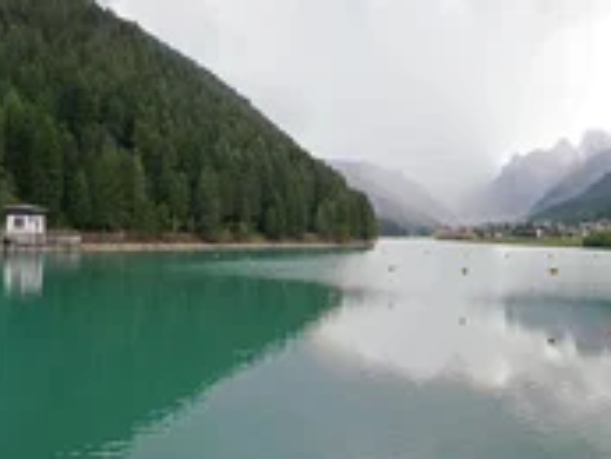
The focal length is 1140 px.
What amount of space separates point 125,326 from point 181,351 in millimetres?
6981

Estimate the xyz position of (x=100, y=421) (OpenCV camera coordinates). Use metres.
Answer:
(-4.37, 4.11, 24.01)

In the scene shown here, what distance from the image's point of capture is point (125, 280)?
6921 centimetres

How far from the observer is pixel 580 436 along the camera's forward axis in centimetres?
2600

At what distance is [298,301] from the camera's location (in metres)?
57.0

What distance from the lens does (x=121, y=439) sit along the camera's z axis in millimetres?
22261

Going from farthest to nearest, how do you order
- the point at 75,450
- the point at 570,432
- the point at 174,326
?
the point at 174,326
the point at 570,432
the point at 75,450

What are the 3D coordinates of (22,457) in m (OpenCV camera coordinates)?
(-5.07, 4.11, 20.01)

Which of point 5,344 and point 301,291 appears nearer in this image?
point 5,344

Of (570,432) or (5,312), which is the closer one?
(570,432)

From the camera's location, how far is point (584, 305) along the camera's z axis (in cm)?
6042

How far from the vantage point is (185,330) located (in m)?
43.6

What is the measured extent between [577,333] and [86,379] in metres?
23.3

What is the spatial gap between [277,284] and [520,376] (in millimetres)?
35503

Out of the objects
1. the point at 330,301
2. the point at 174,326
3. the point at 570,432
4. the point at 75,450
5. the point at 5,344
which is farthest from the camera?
the point at 330,301

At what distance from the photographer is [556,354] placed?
39.9m

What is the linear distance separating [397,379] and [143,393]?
7822mm

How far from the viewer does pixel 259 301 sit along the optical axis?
186 feet

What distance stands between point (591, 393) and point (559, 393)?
0.79 m

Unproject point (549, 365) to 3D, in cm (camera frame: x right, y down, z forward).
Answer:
(726, 418, 3714)

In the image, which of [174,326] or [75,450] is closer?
[75,450]

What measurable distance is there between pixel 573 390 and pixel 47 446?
16.4 metres

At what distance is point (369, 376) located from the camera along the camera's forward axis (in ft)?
108
